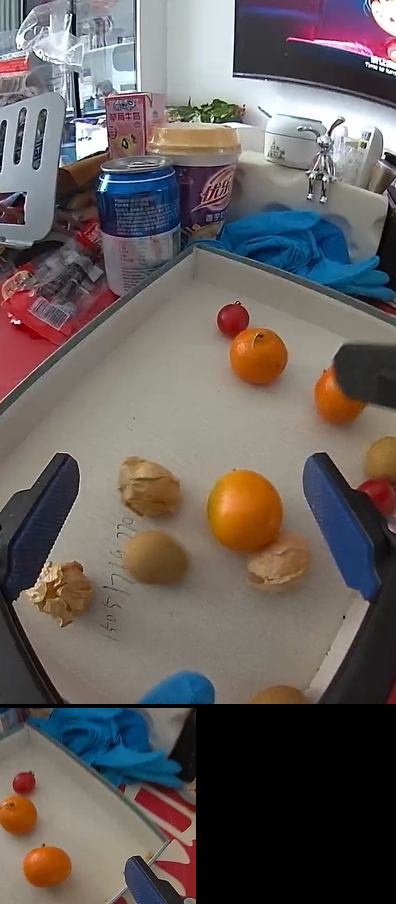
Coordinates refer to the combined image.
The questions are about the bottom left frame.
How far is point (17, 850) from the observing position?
18.4cm

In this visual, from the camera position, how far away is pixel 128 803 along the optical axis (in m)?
0.189

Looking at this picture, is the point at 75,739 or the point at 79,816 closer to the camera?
the point at 79,816

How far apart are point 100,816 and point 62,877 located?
0.079 metres

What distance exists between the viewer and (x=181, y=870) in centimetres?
19.4

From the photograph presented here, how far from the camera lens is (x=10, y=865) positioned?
0.175 m

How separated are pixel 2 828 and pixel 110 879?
0.374 ft

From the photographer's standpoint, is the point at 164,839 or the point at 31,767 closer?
the point at 164,839

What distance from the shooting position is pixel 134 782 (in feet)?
0.808

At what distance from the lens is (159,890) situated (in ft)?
0.270

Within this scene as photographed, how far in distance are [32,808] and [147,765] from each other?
127 millimetres

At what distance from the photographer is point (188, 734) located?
21.0cm

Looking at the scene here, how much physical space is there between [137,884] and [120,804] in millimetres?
104

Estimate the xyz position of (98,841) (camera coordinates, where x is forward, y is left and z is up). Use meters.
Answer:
(0.199, -0.001, -0.033)

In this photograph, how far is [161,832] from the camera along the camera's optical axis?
0.174 metres

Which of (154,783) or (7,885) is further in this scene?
(154,783)

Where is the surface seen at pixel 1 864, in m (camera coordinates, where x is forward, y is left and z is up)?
(0.175, 0.085, -0.055)
